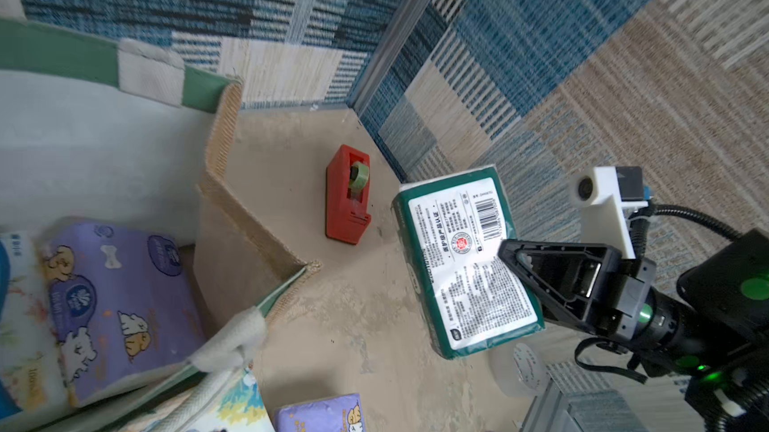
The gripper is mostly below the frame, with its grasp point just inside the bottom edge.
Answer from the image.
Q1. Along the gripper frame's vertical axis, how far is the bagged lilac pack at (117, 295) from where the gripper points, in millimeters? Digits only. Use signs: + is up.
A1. -50

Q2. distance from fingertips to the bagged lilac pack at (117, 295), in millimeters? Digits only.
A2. 246

